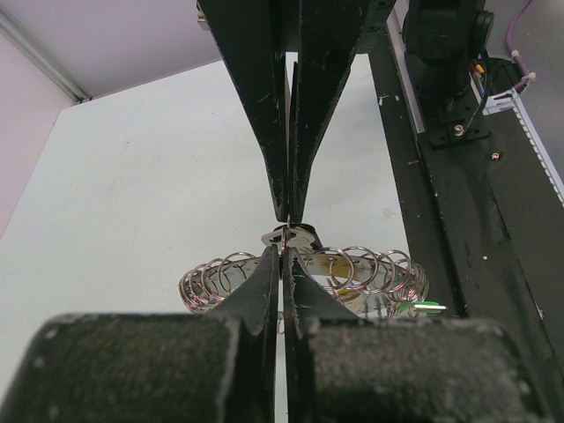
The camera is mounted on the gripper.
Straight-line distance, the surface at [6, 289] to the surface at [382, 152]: 630 mm.
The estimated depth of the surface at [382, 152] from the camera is 472 mm.
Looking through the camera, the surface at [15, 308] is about 531 mm away.
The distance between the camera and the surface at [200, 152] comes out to 581 mm.
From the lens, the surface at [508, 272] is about 343 mm away.
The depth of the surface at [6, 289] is 558 mm.
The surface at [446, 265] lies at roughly 374 mm from the camera.
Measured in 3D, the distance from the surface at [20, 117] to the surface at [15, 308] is 411 mm.
